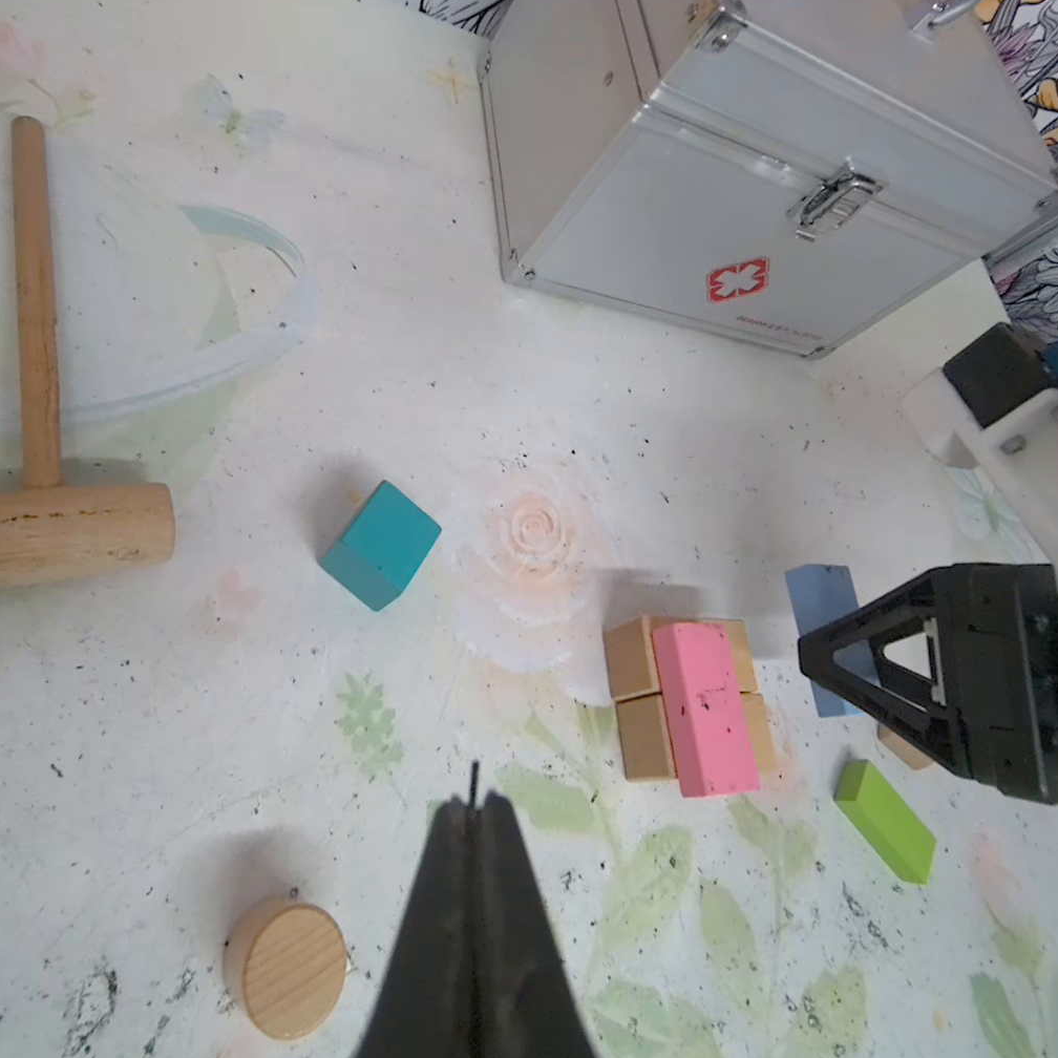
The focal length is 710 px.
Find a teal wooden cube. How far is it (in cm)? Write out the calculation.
Location: (379, 544)
Edges: (349, 591), (417, 504)
Apparent size = √((417 − 349)² + (591 − 504)²) = 110 px
Actual size ≈ 4.0 cm
Depth = focal length × actual size ÷ apparent size = 710 × 4.0 ÷ 110 = 25.8 cm
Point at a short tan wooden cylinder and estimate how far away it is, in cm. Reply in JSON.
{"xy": [287, 968], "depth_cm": 19.7}
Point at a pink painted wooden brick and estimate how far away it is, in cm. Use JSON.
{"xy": [705, 706], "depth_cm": 27.8}
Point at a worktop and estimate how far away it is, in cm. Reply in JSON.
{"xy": [148, 761], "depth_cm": 22.6}
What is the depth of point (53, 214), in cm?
28.5
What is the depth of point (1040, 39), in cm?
54.6
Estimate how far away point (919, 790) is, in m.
0.38
